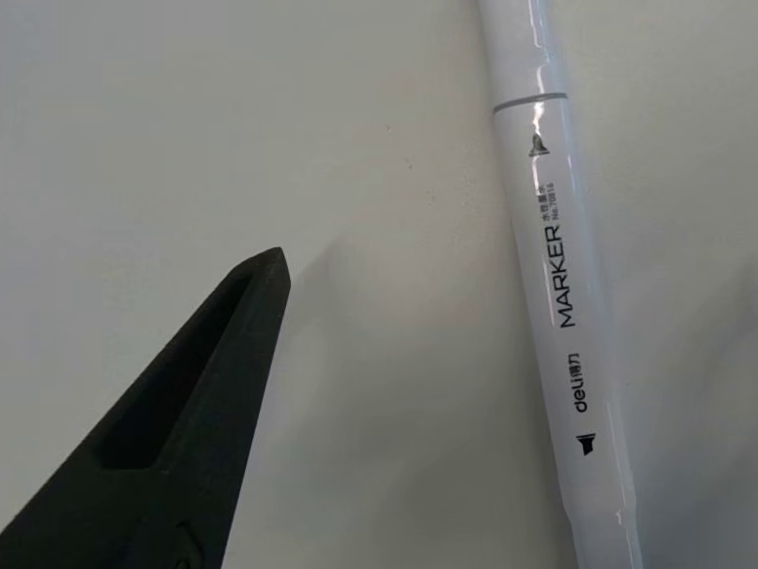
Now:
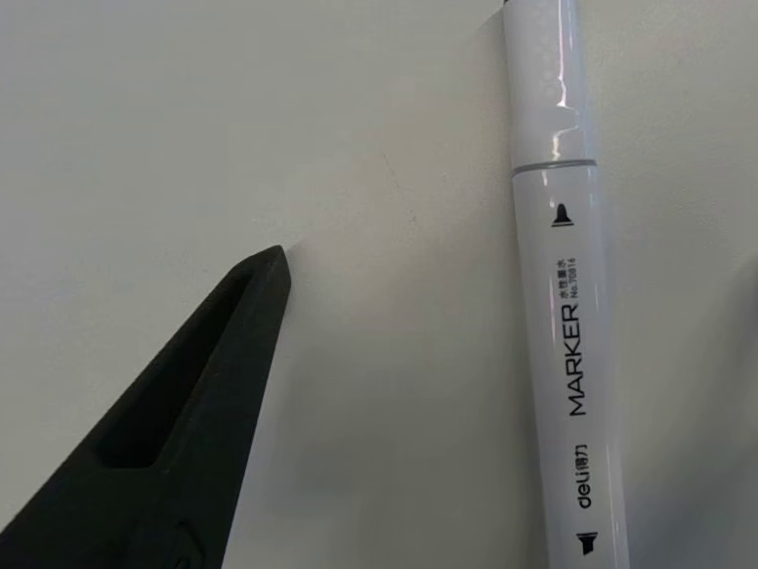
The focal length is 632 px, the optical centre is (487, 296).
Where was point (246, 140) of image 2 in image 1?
[256, 110]
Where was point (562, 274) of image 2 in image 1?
[542, 199]
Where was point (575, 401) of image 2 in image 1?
[564, 313]
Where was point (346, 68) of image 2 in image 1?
[339, 37]
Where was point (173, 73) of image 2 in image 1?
[188, 58]
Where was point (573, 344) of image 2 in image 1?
[558, 262]
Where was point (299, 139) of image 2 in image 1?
[302, 105]
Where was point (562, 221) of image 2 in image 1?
[538, 150]
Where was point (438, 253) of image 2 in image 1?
[434, 196]
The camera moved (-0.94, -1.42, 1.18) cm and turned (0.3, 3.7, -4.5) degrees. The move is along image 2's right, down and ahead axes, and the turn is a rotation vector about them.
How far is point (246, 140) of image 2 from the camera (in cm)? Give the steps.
Same point in image 1: (256, 110)
Lens distortion: small
Without the rotation = (256, 110) rotated by (-0.3, -3.7, 4.5) degrees = (225, 89)
Parallax in y = 89 − 140 = -51 px
Pixels from centre = 89 − 296 = -207 px
Depth = (focal length × move down − pixels from centre × move ahead) / parallax = (632 × (-1.42) − (-207) × 1.18) / (-51) = (-897.44 − (-244.26)) / (-51) = -653.18 / (-51) = 12.8 cm
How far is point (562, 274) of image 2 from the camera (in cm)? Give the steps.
Same point in image 1: (542, 199)
Lens distortion: small
Without the rotation = (542, 199) rotated by (-0.3, -3.7, 4.5) degrees = (508, 206)
Parallax in y = 206 − 274 = -68 px
Pixels from centre = 206 − 296 = -90 px
Depth = (focal length × move down − pixels from centre × move ahead) / parallax = (632 × (-1.42) − (-90) × 1.18) / (-68) = (-897.44 − (-106.2)) / (-68) = -791.24 / (-68) = 11.6 cm
